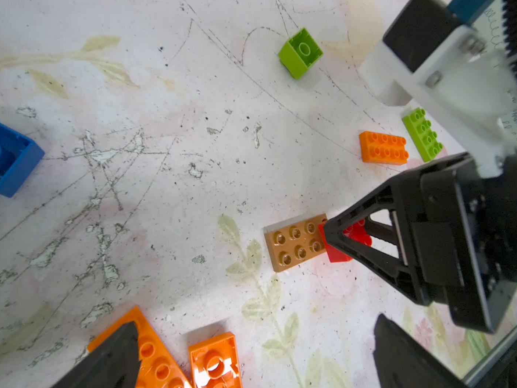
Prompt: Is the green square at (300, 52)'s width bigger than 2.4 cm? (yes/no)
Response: Yes.

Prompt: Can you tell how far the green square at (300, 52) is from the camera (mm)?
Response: 242

